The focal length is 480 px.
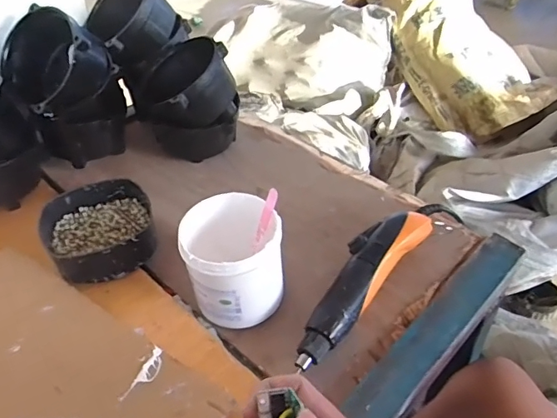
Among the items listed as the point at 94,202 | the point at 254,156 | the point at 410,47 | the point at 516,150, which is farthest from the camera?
the point at 410,47

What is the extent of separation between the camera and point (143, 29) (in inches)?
26.09

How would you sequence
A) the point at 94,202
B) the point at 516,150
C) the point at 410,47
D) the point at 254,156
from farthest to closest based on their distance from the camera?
the point at 410,47 → the point at 516,150 → the point at 254,156 → the point at 94,202

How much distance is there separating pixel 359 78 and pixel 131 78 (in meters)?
1.112

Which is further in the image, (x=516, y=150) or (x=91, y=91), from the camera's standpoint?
(x=516, y=150)

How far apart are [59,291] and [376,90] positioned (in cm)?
142.9

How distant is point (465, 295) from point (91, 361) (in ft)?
1.258

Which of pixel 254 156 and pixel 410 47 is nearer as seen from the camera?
pixel 254 156

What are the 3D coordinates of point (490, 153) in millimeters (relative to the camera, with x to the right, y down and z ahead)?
(698, -182, 1580)

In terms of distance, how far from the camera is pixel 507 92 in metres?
1.635

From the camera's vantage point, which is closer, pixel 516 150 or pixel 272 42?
pixel 516 150

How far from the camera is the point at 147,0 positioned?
0.656 m

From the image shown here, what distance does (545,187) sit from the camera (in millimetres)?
1427

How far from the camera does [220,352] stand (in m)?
0.466

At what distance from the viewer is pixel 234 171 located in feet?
2.235

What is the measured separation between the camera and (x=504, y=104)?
1597 millimetres

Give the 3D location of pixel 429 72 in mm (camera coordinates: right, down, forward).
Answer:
(506, -460, 1614)

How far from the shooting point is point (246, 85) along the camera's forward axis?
73.75 inches

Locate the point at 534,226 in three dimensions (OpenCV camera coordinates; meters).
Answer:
(0.692, 0.048, 1.296)

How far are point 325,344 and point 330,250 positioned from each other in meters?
0.142

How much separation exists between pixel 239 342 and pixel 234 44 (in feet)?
5.117

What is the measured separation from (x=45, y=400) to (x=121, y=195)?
0.261m

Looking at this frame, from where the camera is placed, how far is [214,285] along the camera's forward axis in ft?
1.446
